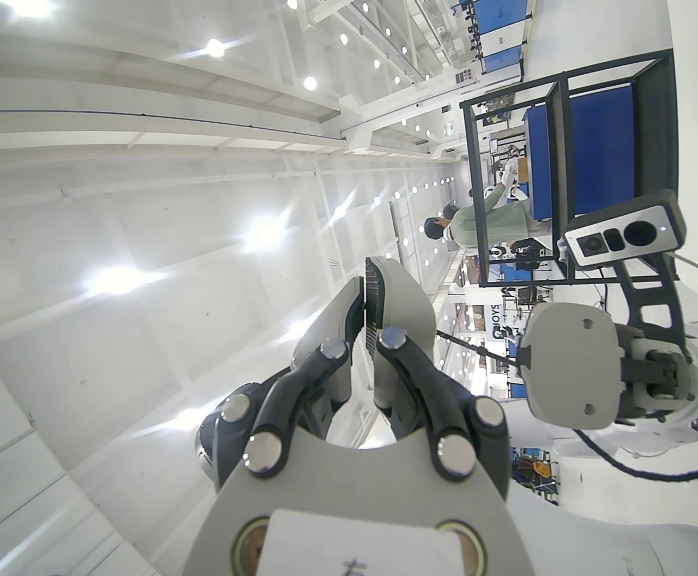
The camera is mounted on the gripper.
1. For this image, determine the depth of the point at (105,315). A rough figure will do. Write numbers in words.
two hundred ninety-six centimetres
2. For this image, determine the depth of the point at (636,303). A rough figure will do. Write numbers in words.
twenty centimetres
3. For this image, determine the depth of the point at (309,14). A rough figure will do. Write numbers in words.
three hundred eighty-two centimetres
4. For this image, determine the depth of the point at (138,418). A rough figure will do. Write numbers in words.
three hundred eighteen centimetres
